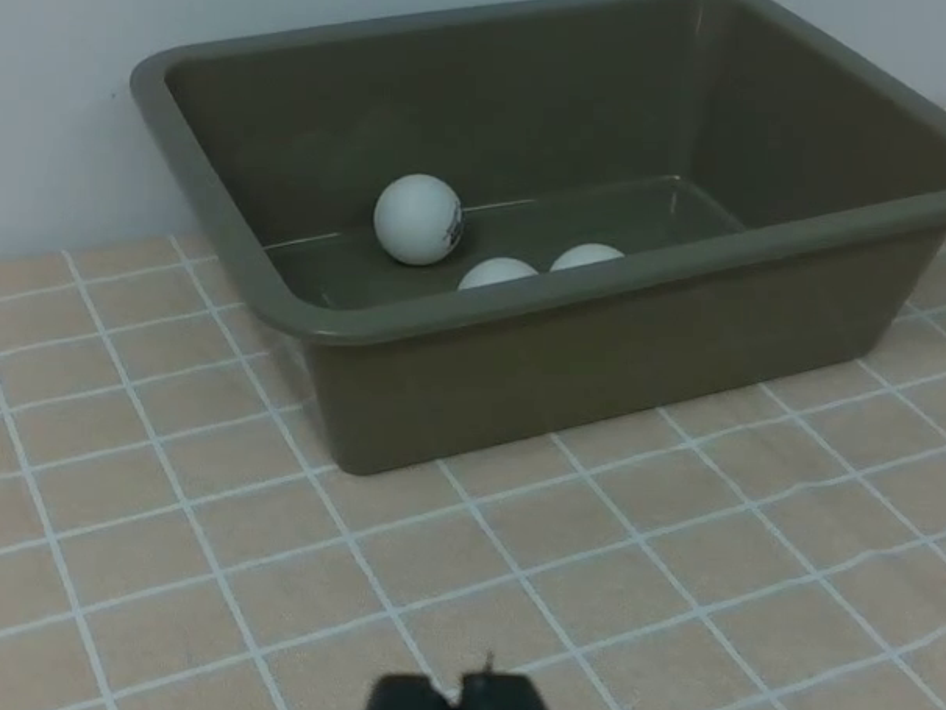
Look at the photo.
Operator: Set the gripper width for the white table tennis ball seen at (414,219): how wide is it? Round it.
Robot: 4 cm
